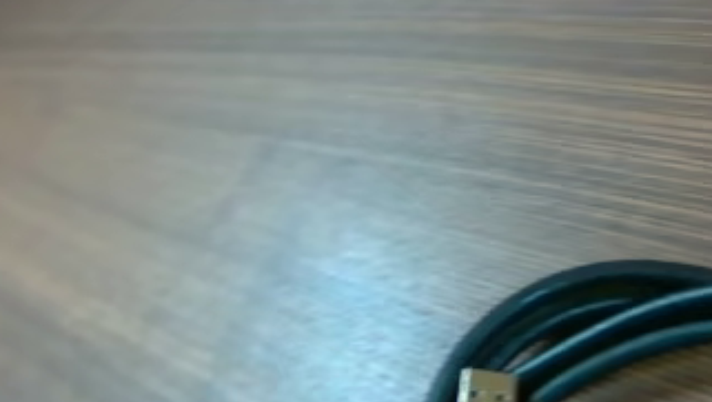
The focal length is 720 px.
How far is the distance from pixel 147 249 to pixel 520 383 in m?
0.171

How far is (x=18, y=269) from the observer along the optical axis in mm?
320

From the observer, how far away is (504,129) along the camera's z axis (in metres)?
0.236

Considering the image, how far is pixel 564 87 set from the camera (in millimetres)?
235

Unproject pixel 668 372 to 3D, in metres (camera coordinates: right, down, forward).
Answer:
(0.075, 0.041, 0.171)

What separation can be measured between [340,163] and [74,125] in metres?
0.177

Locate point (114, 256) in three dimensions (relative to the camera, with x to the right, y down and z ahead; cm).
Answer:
(-10.0, 2.3, 29.4)

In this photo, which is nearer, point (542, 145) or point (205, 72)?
point (542, 145)

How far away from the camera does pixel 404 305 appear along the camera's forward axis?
0.707 ft

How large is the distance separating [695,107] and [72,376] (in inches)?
9.06

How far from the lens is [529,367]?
0.172 metres

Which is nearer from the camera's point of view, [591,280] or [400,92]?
[591,280]

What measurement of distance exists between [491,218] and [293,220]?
0.074 m

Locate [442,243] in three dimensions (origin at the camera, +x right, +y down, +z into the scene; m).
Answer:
(0.027, 0.013, 0.222)

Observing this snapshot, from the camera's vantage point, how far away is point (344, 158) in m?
0.263

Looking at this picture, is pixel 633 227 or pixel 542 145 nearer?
pixel 633 227

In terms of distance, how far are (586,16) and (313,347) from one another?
143mm

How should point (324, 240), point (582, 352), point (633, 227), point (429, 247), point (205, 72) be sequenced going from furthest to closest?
point (205, 72) > point (324, 240) > point (429, 247) > point (633, 227) > point (582, 352)

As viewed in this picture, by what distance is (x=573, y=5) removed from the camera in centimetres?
25.4

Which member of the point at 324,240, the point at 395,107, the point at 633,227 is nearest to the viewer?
the point at 633,227

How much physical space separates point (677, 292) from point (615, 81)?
8.6 centimetres

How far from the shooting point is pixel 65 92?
396 millimetres

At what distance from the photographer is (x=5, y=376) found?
0.282 metres
